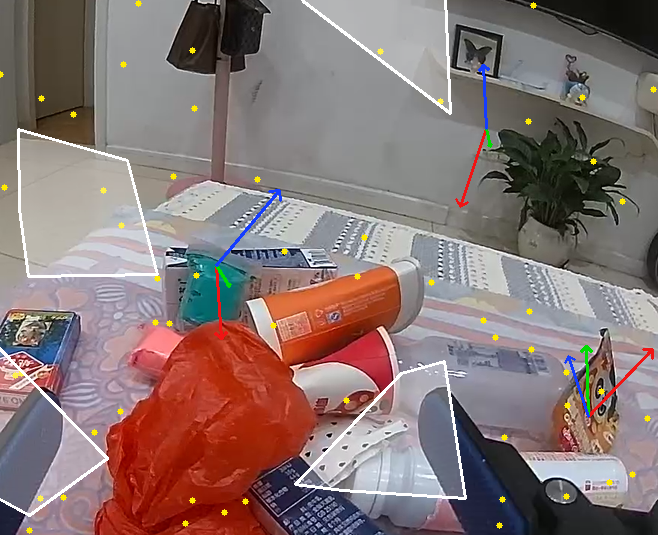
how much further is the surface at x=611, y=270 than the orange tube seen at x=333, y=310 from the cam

143.0 centimetres

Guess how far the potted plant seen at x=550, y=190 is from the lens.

137.1 centimetres

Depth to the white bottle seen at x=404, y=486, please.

21.3 centimetres

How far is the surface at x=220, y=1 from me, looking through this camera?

131.6 centimetres

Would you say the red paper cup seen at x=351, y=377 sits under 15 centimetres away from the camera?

no

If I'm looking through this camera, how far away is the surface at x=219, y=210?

57.7 centimetres

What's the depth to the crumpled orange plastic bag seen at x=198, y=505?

15.2 centimetres

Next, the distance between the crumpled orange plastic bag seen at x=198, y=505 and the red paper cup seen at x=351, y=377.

10.8 centimetres

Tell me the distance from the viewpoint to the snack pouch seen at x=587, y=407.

29.6 centimetres

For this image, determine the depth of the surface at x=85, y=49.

288.3 centimetres

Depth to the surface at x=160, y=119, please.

182.5 centimetres

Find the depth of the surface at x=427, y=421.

10.8 centimetres

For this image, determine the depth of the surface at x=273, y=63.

164.9 centimetres

